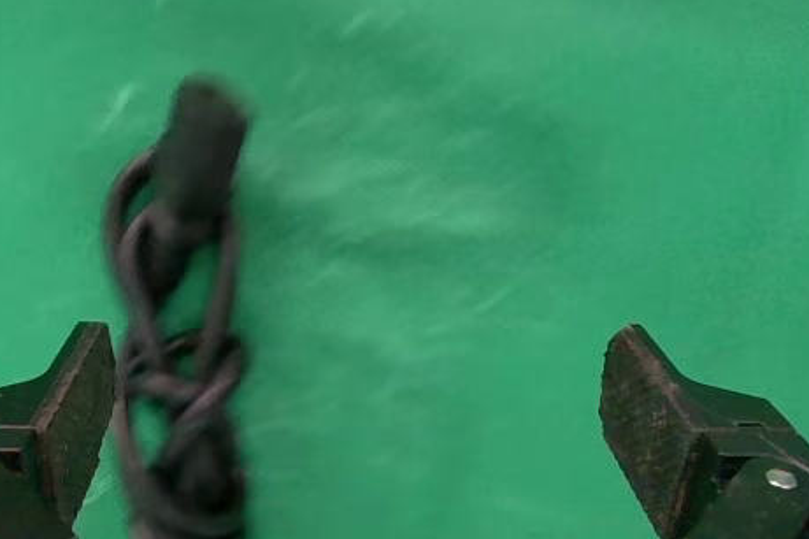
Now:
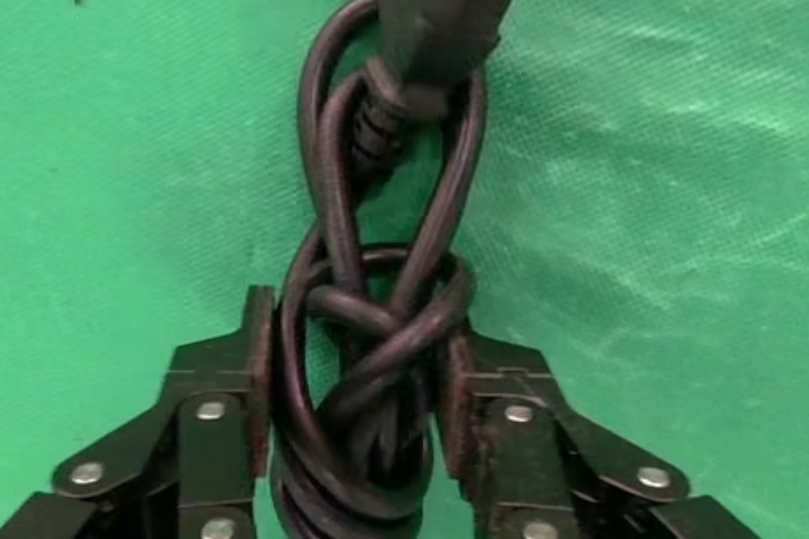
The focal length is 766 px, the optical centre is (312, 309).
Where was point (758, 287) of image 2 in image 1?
[488, 340]
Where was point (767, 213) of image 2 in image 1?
[484, 287]
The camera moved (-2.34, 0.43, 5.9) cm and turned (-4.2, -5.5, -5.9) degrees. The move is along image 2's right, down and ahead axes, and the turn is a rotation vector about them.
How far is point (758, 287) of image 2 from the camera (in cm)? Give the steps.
Same point in image 1: (488, 340)
Lens distortion: small
Without the rotation = (488, 340) rotated by (4.2, 5.5, 5.9) degrees = (566, 306)
Shift in x = 566 - 758 = -192 px
Pixels from centre = 566 - 312 = 254 px
Depth = (focal length · move right - pixels from centre · move ahead) / shift = (766 · (-2.34) - 254 · 5.9) / (-192) = (-1792.44 - 1498.6) / (-192) = -3291.04 / (-192) = 17.1 cm
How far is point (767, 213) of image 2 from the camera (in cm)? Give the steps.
Same point in image 1: (484, 287)
Lens distortion: small
Without the rotation = (484, 287) rotated by (4.2, 5.5, 5.9) degrees = (568, 252)
Shift in x = 568 - 767 = -199 px
Pixels from centre = 568 - 312 = 256 px
Depth = (focal length · move right - pixels from centre · move ahead) / shift = (766 · (-2.34) - 256 · 5.9) / (-199) = (-1792.44 - 1510.4) / (-199) = -3302.84 / (-199) = 16.6 cm
